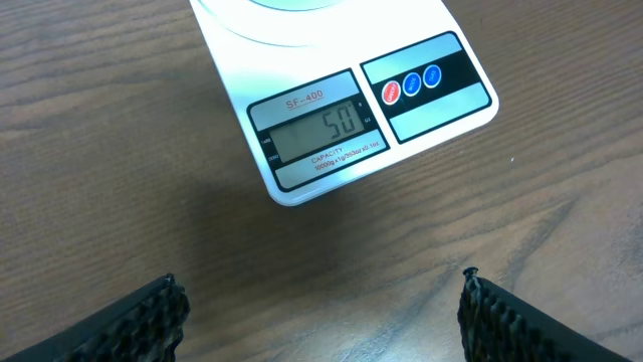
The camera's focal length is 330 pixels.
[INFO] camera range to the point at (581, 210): 199 mm
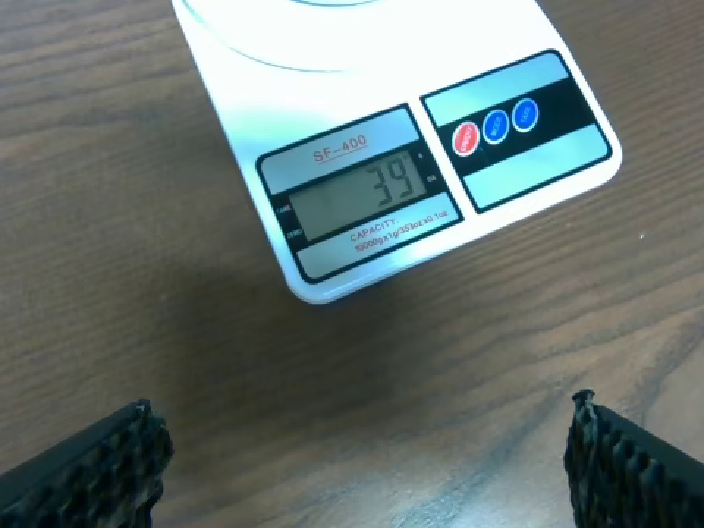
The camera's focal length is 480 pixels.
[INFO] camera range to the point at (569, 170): 195 mm
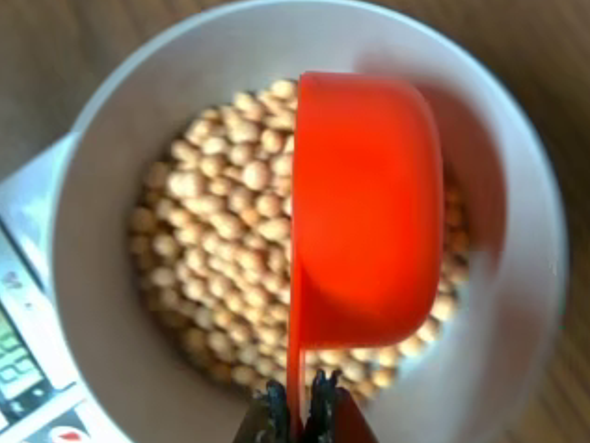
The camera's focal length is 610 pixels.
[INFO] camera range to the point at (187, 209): 174 mm
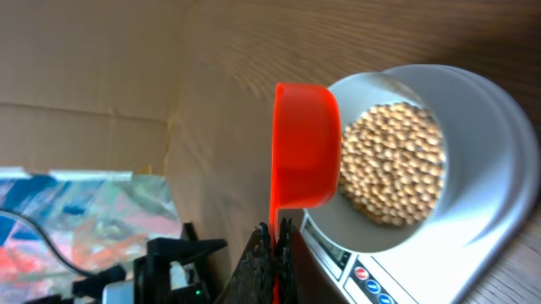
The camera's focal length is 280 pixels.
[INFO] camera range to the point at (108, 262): 1090 mm
